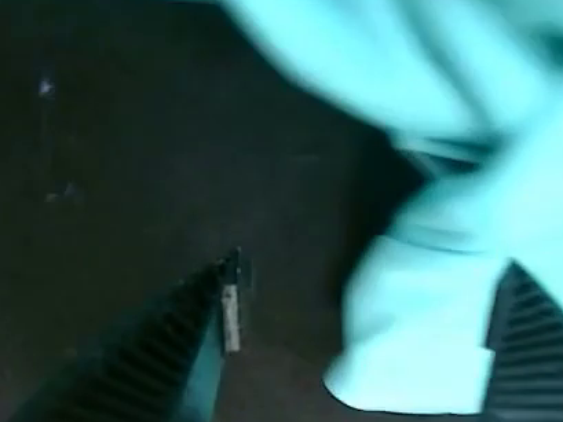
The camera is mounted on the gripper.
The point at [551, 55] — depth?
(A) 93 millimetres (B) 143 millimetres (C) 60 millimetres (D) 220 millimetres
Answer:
B
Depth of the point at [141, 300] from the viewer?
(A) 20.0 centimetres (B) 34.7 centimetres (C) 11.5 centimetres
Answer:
A
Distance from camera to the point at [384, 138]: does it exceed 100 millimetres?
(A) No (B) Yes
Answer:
B
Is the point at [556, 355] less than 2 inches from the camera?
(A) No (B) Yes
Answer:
A
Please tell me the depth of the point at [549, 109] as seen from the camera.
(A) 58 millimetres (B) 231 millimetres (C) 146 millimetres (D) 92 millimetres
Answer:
C
